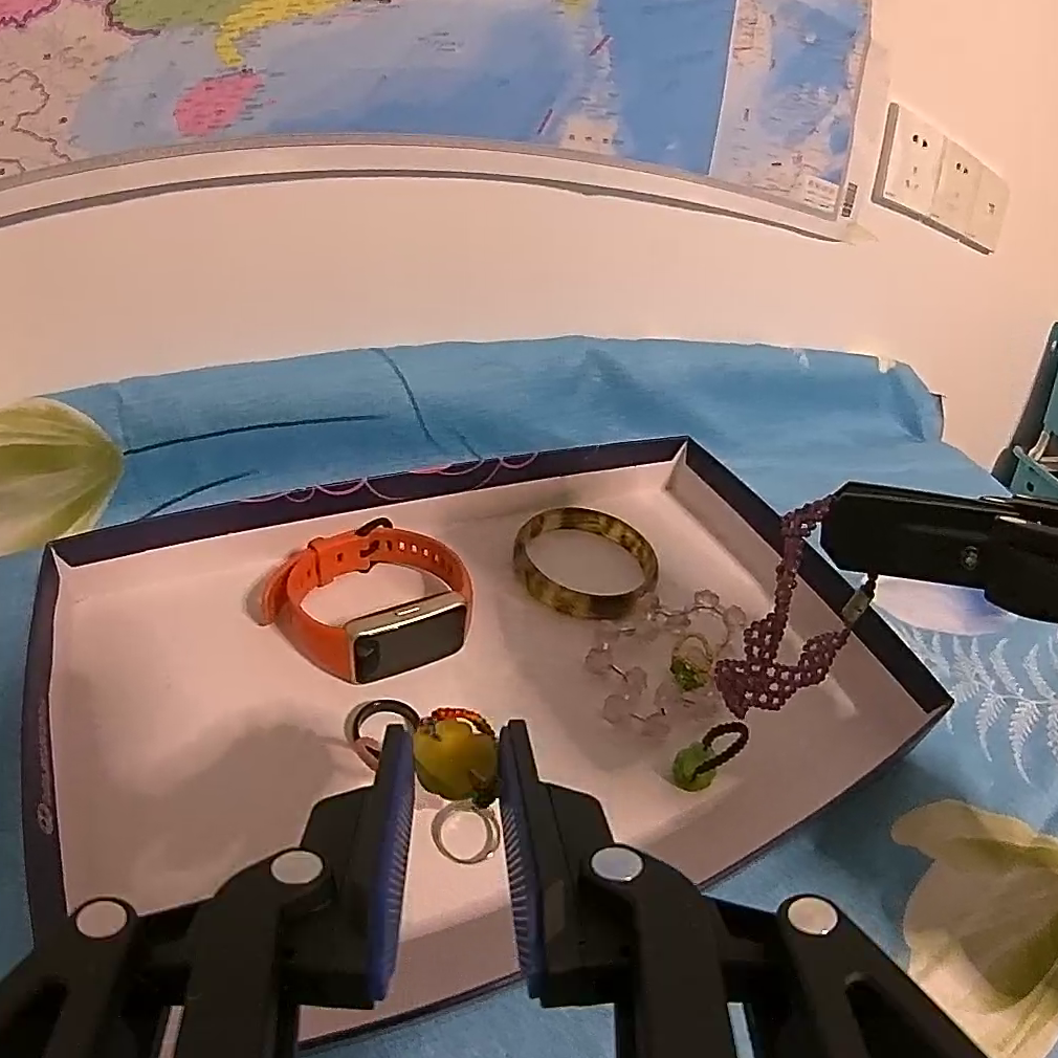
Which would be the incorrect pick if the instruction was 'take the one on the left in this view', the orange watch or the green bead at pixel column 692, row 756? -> The green bead.
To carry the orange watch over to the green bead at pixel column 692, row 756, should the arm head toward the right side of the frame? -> Yes.
